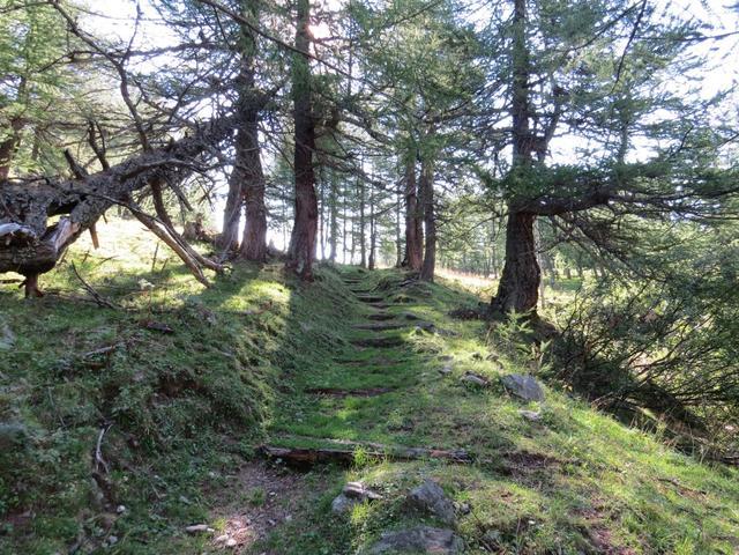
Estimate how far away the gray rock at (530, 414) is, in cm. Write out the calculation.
Endpoints: (519, 414), (542, 416)
Actual span ≈ 31.4 cm
Apparent span = √((542 - 519)² + (416 - 414)²) = 23 px
Focal length ≈ 440 px
Depth = focal length · actual span / apparent span = 440 · 31.4 / 23 = 600.7 cm
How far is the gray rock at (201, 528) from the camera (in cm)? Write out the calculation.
Endpoints: (185, 531), (213, 529)
Actual span ≈ 23.9 cm
Apparent span = √((213 - 185)² + (531 - 529)²) = 28 px
Depth = focal length · actual span / apparent span = 440 · 23.9 / 28 = 375.6 cm
